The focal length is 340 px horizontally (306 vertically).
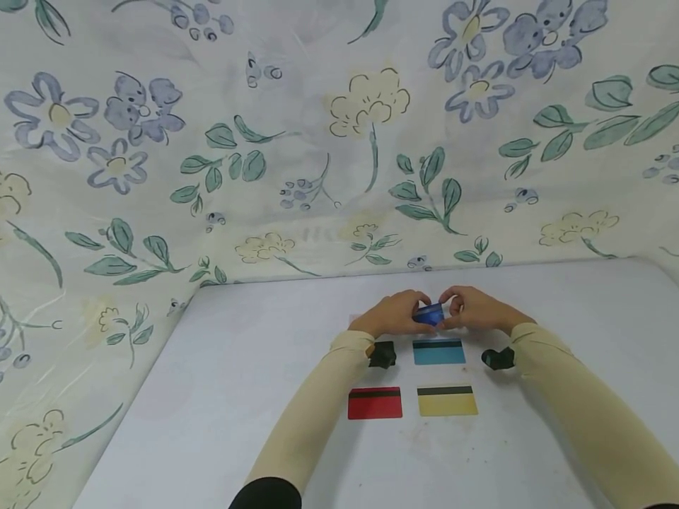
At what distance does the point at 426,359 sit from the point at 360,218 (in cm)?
30.7

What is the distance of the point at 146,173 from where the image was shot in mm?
559

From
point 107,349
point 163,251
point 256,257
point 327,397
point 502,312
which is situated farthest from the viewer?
point 256,257

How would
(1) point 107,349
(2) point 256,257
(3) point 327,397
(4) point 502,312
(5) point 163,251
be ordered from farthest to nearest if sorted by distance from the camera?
(2) point 256,257 → (5) point 163,251 → (1) point 107,349 → (4) point 502,312 → (3) point 327,397

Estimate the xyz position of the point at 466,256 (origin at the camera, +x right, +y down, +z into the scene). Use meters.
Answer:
(0.269, 0.004, 0.716)

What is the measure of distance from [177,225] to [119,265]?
4.79 inches

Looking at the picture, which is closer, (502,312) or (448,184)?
(502,312)

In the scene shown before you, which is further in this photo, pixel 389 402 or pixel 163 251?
pixel 163 251

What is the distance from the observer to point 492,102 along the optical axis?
504mm

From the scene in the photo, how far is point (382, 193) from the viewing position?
2.014 ft

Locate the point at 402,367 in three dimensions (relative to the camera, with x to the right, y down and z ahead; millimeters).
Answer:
(109, 216, 589)

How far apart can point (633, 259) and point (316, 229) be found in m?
0.635

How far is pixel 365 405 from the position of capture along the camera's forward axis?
547mm

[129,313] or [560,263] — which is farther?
[560,263]

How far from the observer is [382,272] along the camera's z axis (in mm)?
767

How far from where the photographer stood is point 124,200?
560mm

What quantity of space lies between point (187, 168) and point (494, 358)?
603 mm

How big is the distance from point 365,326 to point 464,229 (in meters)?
0.298

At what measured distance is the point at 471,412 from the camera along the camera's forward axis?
515 millimetres

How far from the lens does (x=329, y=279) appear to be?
0.786 m

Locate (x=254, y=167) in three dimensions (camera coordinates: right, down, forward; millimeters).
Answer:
(-143, -162, 579)

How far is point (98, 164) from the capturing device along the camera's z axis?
19.88 inches

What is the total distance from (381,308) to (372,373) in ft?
0.404
